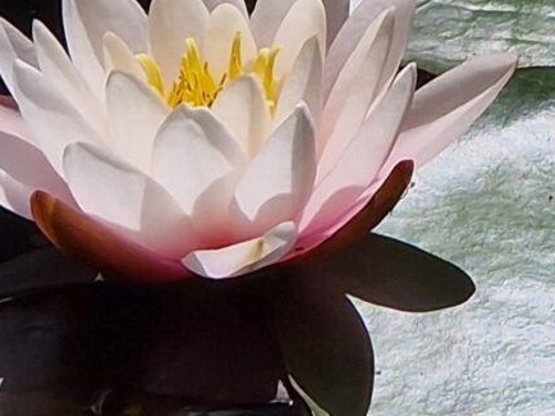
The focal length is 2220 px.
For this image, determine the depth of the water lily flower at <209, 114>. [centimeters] The depth is 41 cm.
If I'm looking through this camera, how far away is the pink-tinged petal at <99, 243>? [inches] Close to 17 in.
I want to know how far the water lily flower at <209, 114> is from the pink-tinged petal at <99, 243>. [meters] About 0.04 m, straight-line.
